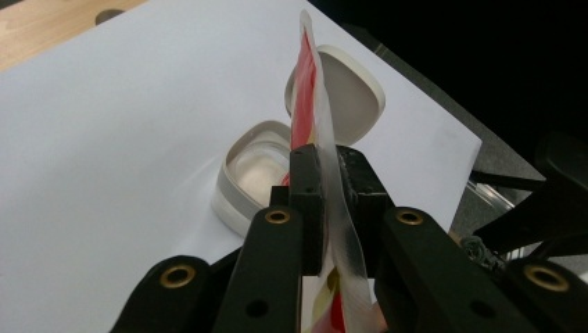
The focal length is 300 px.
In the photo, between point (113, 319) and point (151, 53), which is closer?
point (113, 319)

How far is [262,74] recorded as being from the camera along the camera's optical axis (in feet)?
1.32

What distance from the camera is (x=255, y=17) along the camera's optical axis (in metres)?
0.44

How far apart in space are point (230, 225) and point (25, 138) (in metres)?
0.21

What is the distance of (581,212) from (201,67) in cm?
53.1

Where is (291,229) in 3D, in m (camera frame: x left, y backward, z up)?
(0.001, -0.070, -0.015)

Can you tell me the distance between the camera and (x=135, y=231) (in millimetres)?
282

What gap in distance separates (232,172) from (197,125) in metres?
0.14

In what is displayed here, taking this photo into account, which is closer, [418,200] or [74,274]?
[74,274]

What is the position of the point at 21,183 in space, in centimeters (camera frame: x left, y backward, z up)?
(24.5, -26.9, -1.6)

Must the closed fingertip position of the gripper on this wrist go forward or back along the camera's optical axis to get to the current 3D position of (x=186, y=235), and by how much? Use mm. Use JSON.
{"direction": "forward", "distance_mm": 184}

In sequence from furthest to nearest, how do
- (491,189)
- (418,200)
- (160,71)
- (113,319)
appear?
1. (491,189)
2. (418,200)
3. (160,71)
4. (113,319)

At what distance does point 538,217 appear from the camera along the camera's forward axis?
0.45 meters

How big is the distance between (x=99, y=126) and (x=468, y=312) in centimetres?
35.4

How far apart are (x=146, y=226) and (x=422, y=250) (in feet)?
0.93

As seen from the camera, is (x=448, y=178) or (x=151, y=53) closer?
(x=151, y=53)

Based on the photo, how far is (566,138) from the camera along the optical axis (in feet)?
1.34

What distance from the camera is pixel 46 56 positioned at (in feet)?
1.06

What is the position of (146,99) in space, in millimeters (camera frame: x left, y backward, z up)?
(167, -339, 76)

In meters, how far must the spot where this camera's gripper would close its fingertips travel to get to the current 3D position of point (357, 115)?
0.12

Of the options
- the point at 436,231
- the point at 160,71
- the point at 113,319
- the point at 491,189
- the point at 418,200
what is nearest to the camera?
the point at 436,231

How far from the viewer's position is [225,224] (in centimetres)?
31.2

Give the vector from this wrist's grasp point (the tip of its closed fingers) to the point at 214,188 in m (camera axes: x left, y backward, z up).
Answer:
(0.095, -0.210, -0.021)

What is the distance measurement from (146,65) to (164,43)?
42 millimetres

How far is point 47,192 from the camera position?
0.27 m

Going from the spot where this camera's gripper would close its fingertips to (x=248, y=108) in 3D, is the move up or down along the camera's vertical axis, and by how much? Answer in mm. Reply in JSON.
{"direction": "up", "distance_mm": 74}

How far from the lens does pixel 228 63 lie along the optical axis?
1.292 ft
